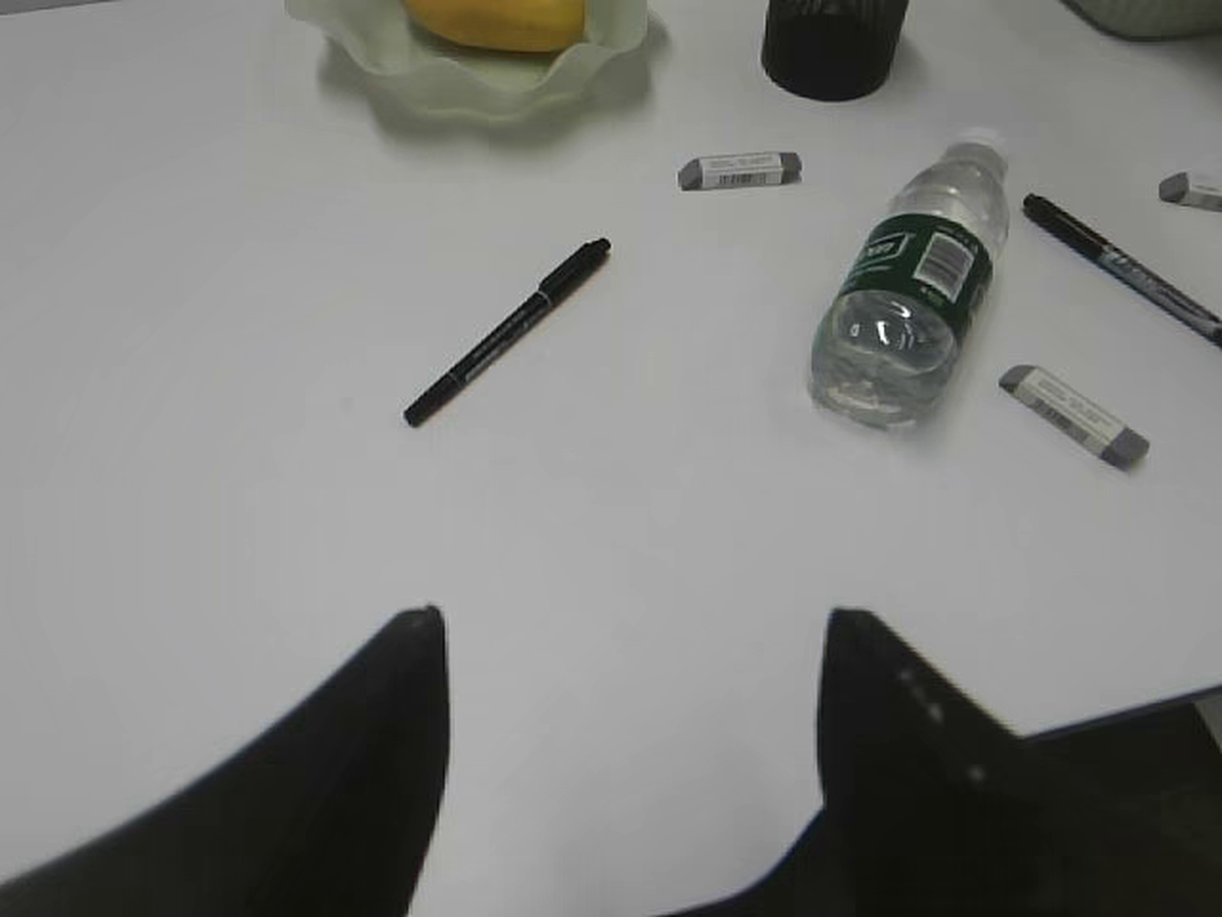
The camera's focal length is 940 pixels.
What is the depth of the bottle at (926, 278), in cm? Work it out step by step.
Physical size ~ 5.5 cm
Endpoints: (863, 247), (978, 304)
Apparent size = sqrt((978 - 863)**2 + (304 - 247)**2) = 128 px
Distance from the camera = focal length * physical size / apparent size = 940 * 5.5 / 128 = 40.4 cm
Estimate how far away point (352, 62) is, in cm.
57.6
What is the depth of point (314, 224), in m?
0.495
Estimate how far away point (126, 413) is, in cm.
42.4
